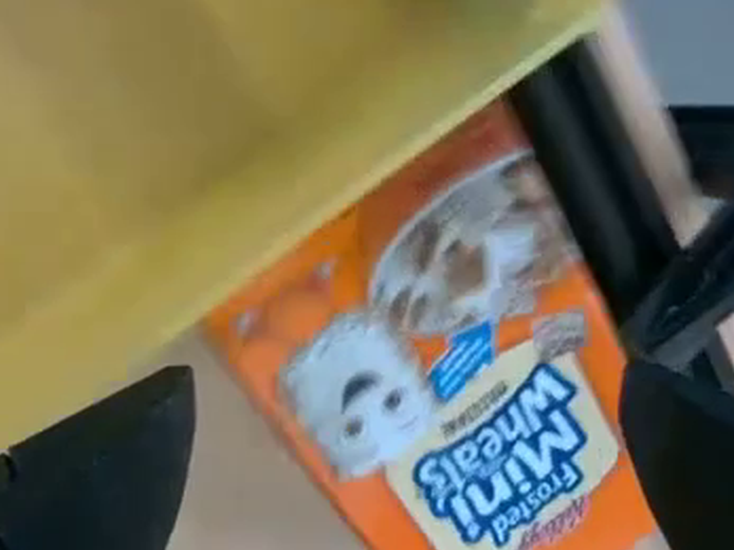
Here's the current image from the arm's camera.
L/R offset to the yellow bin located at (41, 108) from the tips?
3.1 inches to the left.
Quick one: fingertip distance to the orange cereal box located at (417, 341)?
About 1.2 inches.
how much further does the gripper need to advance to be level with the yellow bin
About 2.2 inches.
Up-down offset from the TCP line to the yellow bin, per the wrist camera?
1.5 inches up.
